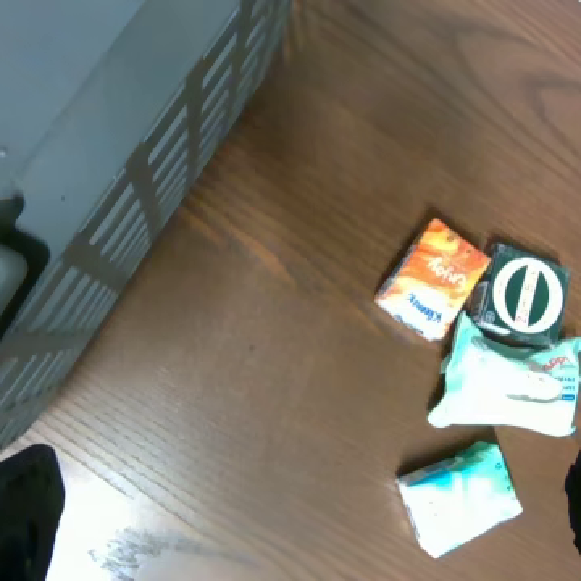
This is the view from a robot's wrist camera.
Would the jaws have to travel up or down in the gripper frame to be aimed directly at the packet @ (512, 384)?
Down

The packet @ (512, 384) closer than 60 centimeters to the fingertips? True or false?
True

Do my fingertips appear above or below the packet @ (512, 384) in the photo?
Below

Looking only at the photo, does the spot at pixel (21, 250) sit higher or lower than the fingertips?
Higher

